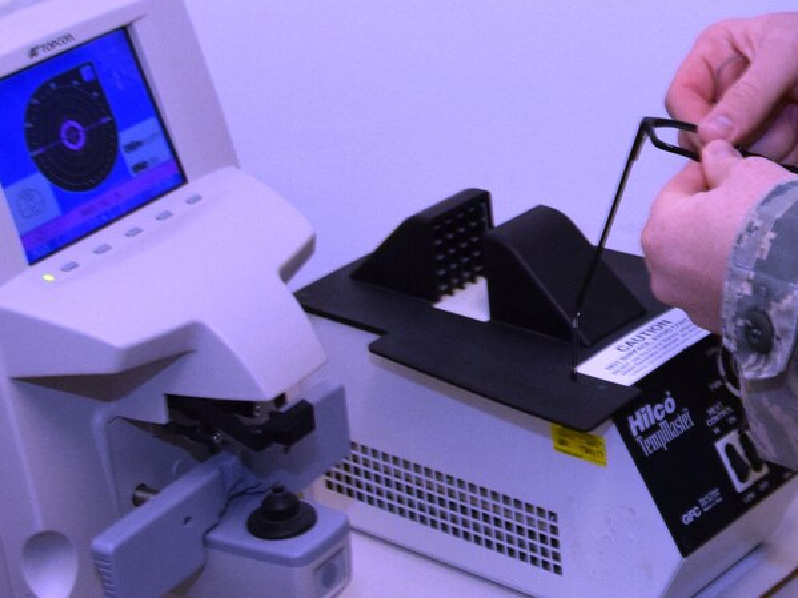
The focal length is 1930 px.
Quick one: depth of the eyeglass frame at (617, 200) (centimetres)?
=> Around 97.9 centimetres.
What is the distance between the camera and the blue display screen at (75, 141) (centimetres)?
=> Around 93.4 centimetres.
